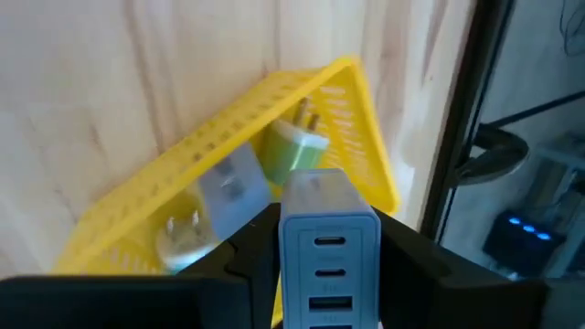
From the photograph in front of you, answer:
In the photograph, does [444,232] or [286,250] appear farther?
[444,232]

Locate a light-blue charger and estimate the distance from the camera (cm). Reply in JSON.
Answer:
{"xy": [326, 251], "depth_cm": 7.7}

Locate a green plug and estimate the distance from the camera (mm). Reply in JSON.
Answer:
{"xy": [292, 145], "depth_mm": 158}

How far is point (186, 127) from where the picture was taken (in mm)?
156

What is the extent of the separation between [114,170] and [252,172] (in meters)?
0.071

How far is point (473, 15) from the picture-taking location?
233 millimetres

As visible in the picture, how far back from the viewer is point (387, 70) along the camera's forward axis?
0.212 m

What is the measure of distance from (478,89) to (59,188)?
304 millimetres

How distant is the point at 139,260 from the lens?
0.166 metres

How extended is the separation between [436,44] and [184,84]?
190 millimetres

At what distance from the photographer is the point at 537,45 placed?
74.65 inches

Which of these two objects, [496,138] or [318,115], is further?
[496,138]

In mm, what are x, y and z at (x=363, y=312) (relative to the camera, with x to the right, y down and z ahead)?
(19, 40, 80)

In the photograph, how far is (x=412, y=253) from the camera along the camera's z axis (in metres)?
0.069

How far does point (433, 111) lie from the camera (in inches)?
10.21

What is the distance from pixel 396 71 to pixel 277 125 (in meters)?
0.112

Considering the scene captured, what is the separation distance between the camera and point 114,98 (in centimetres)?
13.4

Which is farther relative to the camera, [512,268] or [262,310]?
[512,268]

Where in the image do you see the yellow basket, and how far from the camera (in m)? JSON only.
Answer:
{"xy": [366, 128], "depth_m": 0.147}

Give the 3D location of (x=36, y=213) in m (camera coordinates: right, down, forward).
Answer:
(-0.120, 0.022, 0.137)
